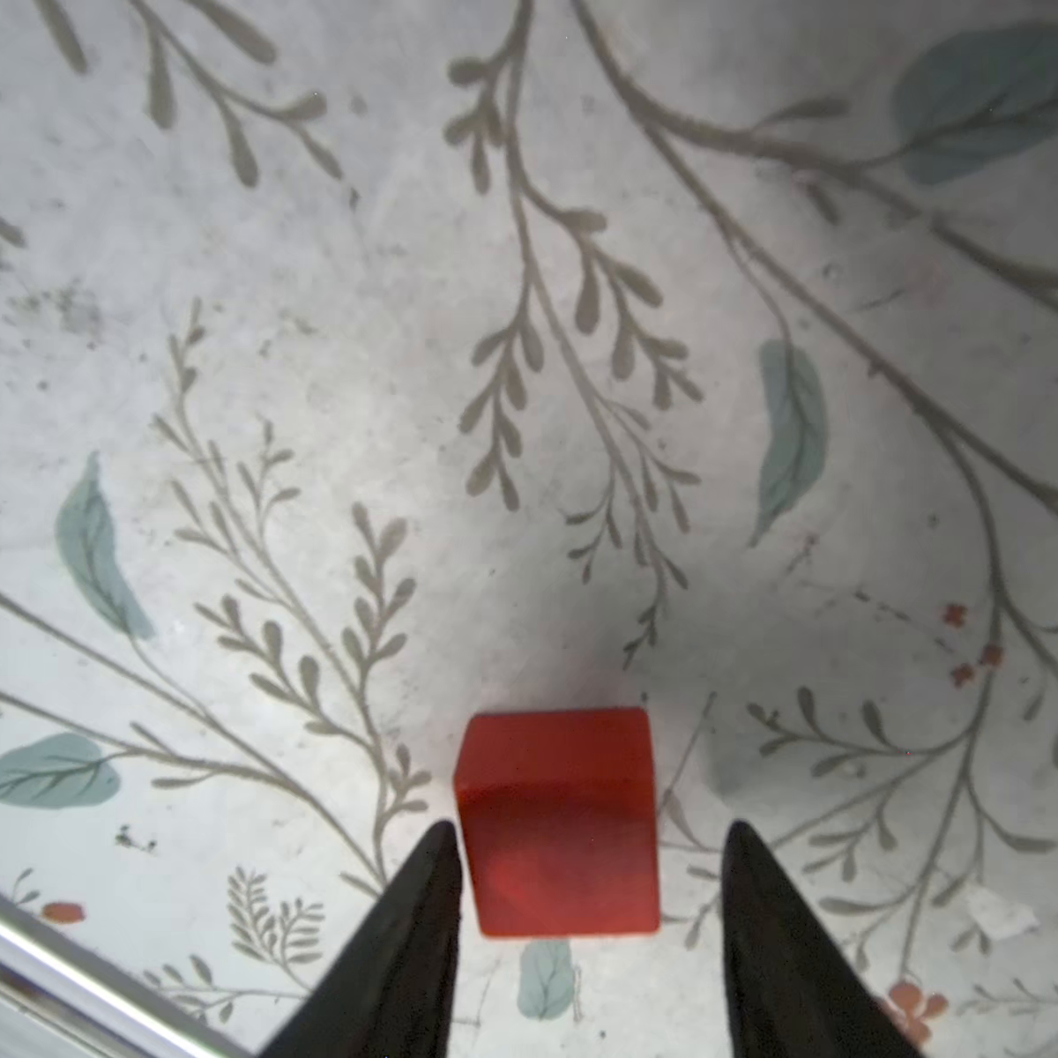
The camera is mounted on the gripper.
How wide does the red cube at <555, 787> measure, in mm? I'd say 29 mm.
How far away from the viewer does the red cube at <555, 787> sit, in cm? That's 8.7 cm.
